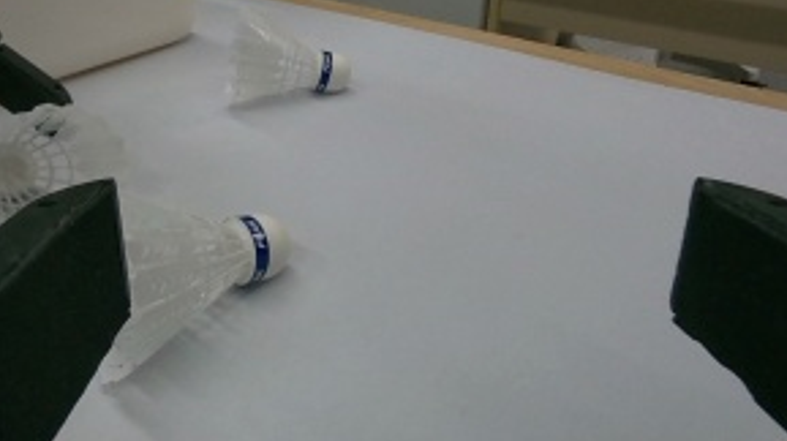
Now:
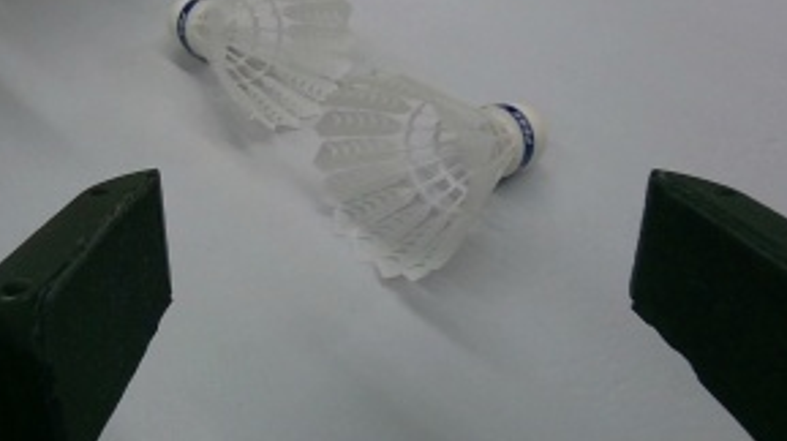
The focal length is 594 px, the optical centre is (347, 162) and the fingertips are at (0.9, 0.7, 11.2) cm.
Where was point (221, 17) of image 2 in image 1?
[1, 160]
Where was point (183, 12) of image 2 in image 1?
out of view
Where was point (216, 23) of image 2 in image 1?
out of view
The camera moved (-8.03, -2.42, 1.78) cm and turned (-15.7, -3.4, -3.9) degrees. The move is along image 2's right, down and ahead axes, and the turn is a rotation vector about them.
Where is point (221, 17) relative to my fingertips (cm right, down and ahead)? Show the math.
In image 1: (1, 160)
Lens distortion: small
Without the rotation = (1, 160) rotated by (15.7, 3.4, 3.9) degrees = (39, -27)
Shift in x = 39 - 221 = -182 px
Pixels from centre = 39 - 347 = -308 px
Depth = (focal length * move right - pixels from centre * move ahead) / shift = (594 * (-8.03) - (-308) * 1.78) / (-182) = (-4769.82 - (-548.24)) / (-182) = -4221.58 / (-182) = 23.2 cm
Right of the camera = (x - centre x) * depth / focal length = (221 - 347) * 23.2 / 594 = -4.9 cm
Down from the camera = (y - centre y) * depth / focal length = (17 - 162) * 23.2 / 594 = -5.7 cm
From the fingertips = (right, down, depth) - fingertips = (-4.9, -5.7, 23.2) - (0.9, 0.7, 11.2) = (-5.8, -6.4, 12.0) cm
Would closing now pinch that exact spot? no
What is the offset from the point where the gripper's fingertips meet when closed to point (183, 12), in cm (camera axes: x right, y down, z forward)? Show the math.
In image 1: out of view, so can't triangulate
Depth: about 25.1 cm
Right of the camera = (x - centre x) * depth / focal length = (183 - 347) * 25.1 / 594 = -6.9 cm
Down from the camera = (y - centre y) * depth / focal length = (12 - 162) * 25.1 / 594 = -6.3 cm
From the fingertips = (right, down, depth) - fingertips = (-6.9, -6.3, 25.1) - (0.9, 0.7, 11.2) = (-7.8, -7.0, 13.9) cm
Would closing now pinch that exact spot? no
